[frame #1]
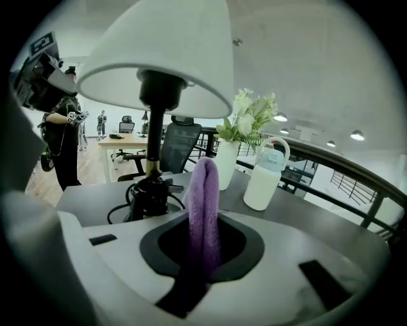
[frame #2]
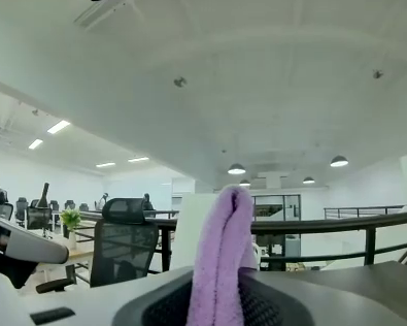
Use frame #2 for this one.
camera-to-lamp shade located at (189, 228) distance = 274 mm.
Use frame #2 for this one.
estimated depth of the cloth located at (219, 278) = 69 mm.
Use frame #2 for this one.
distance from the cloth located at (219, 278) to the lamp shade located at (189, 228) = 216 mm.
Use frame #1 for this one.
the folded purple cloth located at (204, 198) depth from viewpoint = 90 mm.
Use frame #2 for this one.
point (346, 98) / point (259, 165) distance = 3800 mm.
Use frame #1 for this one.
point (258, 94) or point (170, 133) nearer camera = Point (170, 133).
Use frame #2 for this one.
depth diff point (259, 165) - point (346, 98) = 3297 mm.
